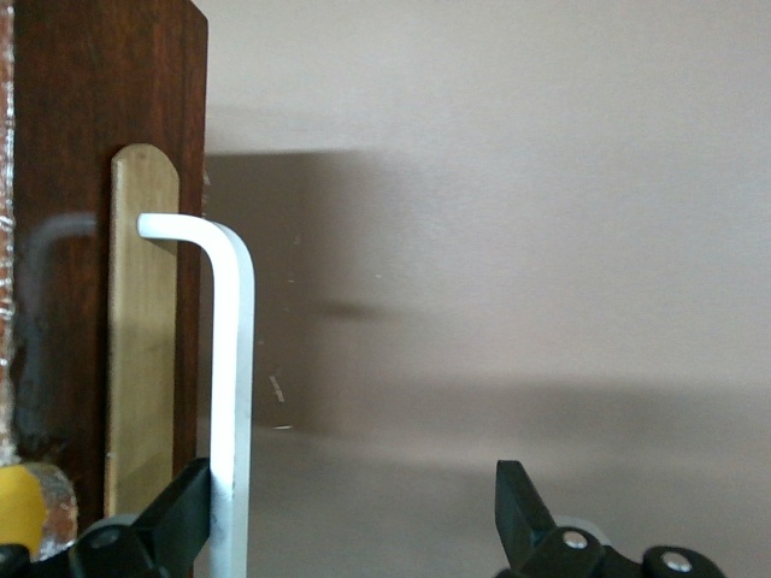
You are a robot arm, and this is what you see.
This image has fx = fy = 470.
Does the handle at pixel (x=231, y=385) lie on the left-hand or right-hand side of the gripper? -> Pretty sure it's left.
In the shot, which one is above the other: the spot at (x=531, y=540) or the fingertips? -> In the shot, the fingertips are above the spot at (x=531, y=540).
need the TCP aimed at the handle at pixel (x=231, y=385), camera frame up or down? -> Shift up, then it points at the handle at pixel (x=231, y=385).
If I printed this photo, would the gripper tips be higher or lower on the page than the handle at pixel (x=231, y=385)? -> The gripper tips are lower in the photo.
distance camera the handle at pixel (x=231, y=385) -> The camera is 13.7 cm from the handle at pixel (x=231, y=385).
